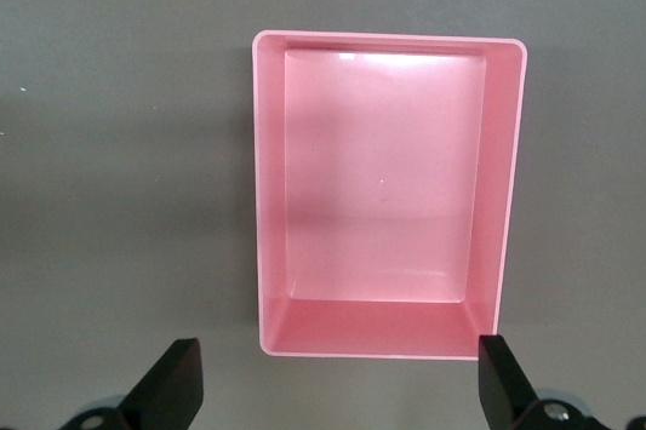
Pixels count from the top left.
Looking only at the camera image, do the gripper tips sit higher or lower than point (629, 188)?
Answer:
lower
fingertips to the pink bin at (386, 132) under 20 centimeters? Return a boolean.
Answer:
false
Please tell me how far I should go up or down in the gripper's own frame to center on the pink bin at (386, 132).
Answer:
up 6.3 centimeters
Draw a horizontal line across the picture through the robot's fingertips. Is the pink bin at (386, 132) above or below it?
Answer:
above
